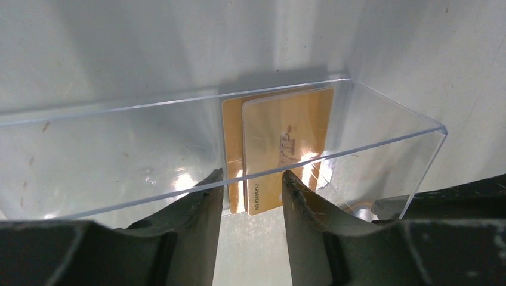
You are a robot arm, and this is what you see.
Tell me the sideways offset of the card at (x=285, y=118) relative to the end effector. I need it in centimetres.
1.9 right
Is the card at (x=285, y=118) still farther away than 4 cm along the line the tool tip is pointing?
no
